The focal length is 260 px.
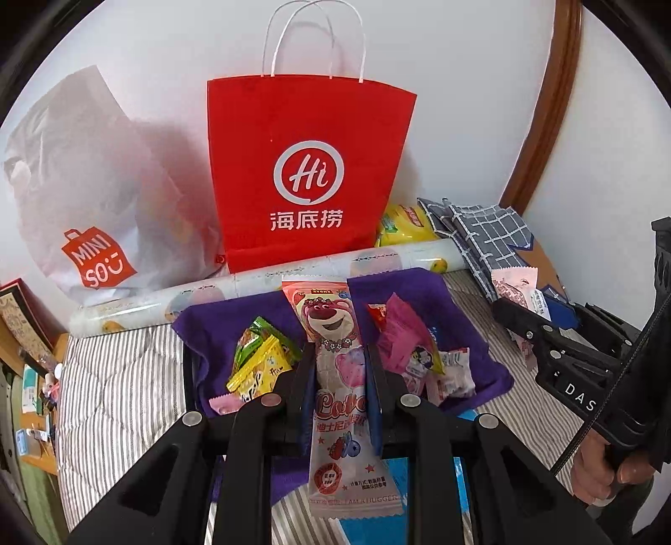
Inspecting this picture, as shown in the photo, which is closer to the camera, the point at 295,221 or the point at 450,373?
the point at 450,373

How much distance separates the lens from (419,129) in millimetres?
383

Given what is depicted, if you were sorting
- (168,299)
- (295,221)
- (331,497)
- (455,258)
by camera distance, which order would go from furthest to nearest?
(455,258)
(295,221)
(168,299)
(331,497)

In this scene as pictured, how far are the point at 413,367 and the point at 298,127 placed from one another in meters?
0.27

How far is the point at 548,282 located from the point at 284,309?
1.684 feet

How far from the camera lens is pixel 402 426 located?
2.73 inches

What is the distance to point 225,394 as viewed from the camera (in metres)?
0.23

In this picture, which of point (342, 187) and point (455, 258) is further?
point (455, 258)

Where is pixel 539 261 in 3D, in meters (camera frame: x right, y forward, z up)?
(0.429, 0.437, 0.052)

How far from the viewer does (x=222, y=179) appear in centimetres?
24.7

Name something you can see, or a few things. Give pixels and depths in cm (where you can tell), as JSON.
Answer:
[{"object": "purple-lined bin", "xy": [435, 306], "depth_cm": 33.9}, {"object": "red paper bag", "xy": [305, 167], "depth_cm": 27.1}, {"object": "long pink bear-print snack packet", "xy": [335, 372], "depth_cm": 10.3}, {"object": "white Miniso bag", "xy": [100, 218]}, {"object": "printed roll", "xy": [260, 281], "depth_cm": 29.7}, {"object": "magenta wrapper", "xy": [400, 335], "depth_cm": 24.5}]

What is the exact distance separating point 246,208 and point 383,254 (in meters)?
0.19

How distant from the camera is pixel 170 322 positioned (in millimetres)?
272

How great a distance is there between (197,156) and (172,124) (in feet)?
0.21

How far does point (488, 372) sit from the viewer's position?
0.26m

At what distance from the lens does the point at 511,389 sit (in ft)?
0.91

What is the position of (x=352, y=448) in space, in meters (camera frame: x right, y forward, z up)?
(0.005, 0.084, -0.062)

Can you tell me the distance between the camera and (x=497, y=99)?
0.35 m
